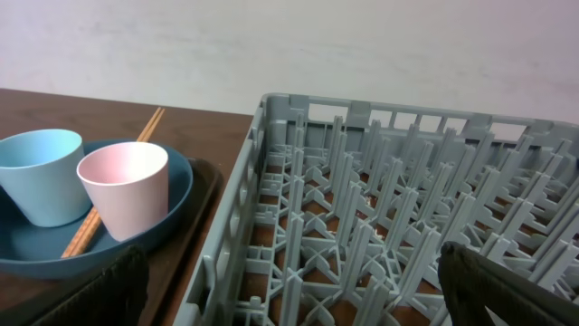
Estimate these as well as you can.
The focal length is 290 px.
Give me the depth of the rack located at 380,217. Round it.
35 cm.
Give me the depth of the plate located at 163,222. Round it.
28 cm.
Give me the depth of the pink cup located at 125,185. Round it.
24 cm.
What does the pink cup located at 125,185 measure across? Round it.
7 cm.
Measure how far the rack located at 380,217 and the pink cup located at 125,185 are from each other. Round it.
27 cm.
